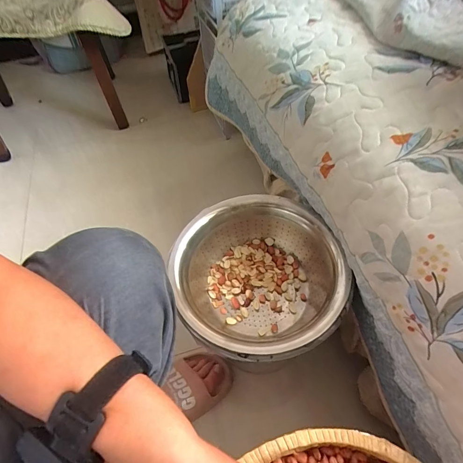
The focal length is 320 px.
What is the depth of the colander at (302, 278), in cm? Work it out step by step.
Endpoints: (168, 277), (353, 277)
True size ~ 29.1 cm
Apparent size = 353 - 168 = 185 px
Depth = focal length * true size / apparent size = 320 * 29.1 / 185 = 50.3 cm
